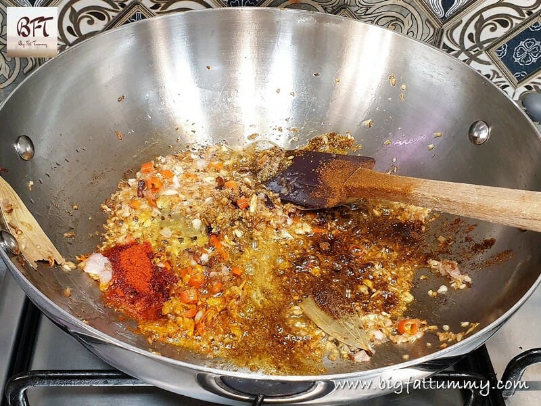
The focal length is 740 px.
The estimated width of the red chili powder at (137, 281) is 4.4 cm.
